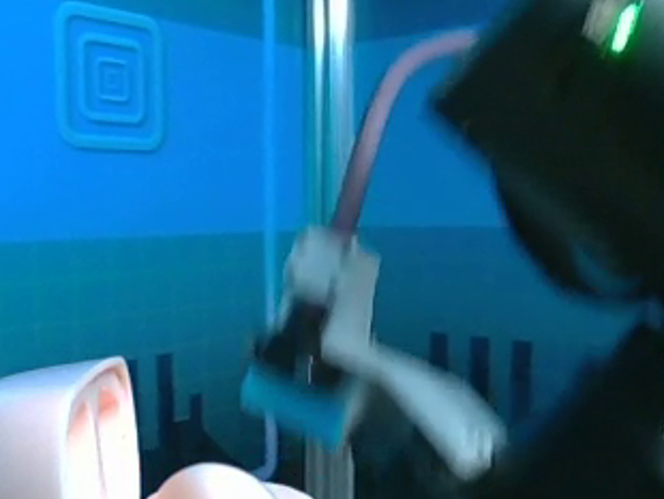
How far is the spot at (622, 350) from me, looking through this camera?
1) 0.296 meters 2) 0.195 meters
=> 2) 0.195 meters
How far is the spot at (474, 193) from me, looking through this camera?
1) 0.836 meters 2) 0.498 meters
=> 1) 0.836 meters
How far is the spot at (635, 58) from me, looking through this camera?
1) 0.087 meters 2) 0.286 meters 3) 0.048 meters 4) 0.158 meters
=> 4) 0.158 meters
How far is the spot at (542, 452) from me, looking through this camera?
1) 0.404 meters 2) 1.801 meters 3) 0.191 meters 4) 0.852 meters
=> 3) 0.191 meters
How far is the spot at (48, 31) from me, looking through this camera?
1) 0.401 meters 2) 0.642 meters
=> 2) 0.642 meters
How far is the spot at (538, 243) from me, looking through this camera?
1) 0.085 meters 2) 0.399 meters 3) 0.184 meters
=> 3) 0.184 meters
